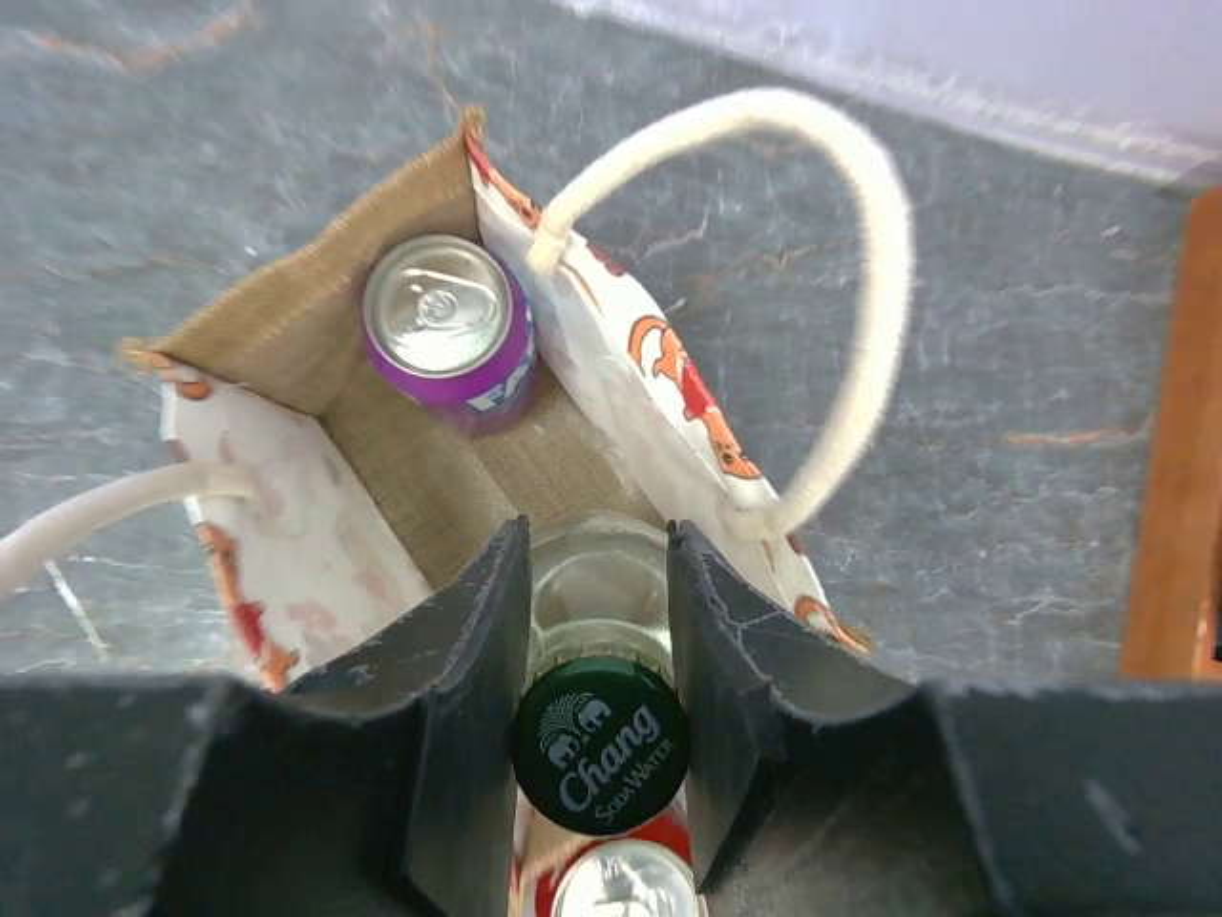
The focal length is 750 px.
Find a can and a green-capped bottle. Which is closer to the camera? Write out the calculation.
Can: pixel (447, 310), depth ≈ 27.4 cm
Green-capped bottle: pixel (600, 726), depth ≈ 10.5 cm
Compare the depths: 10.5 < 27.4
Answer: green-capped bottle
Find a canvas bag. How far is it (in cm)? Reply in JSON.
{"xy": [337, 505], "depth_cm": 32.6}
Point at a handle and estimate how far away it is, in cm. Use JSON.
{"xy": [753, 109], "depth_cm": 16.7}
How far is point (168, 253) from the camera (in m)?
0.388
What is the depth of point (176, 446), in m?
0.227
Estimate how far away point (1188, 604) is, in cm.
35.4
